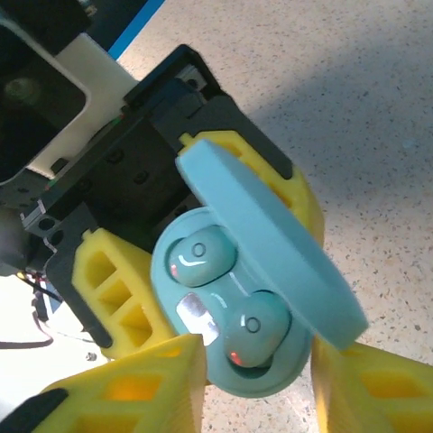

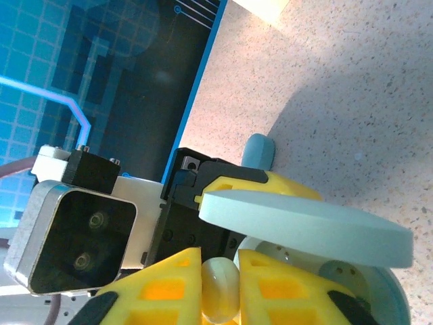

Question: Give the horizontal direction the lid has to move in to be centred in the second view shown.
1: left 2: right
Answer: 1

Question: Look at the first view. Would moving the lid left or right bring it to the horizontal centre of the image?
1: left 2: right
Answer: 1

